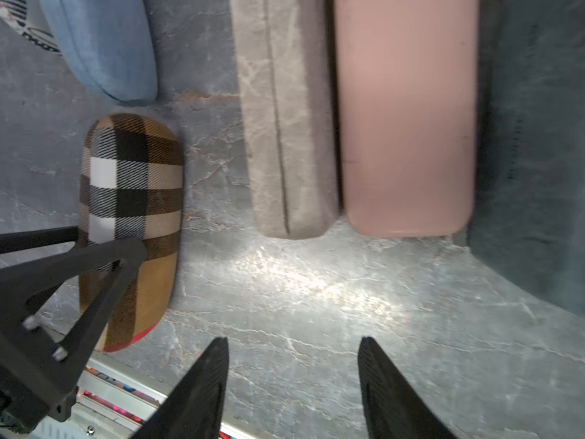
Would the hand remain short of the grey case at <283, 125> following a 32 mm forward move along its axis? yes
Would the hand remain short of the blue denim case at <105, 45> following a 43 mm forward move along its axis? yes
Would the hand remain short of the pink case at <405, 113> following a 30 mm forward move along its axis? yes
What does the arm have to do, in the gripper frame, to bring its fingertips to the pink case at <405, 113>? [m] right: 0.059 m, up: 0.074 m and forward: 0.074 m
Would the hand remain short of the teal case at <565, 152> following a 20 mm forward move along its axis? yes
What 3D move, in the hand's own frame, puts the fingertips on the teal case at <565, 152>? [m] right: 0.108 m, up: 0.064 m and forward: 0.035 m
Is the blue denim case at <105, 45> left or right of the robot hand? left
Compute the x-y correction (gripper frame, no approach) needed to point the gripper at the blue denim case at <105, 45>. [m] left: 0.105 m and up: 0.105 m
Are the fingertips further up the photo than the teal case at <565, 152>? no
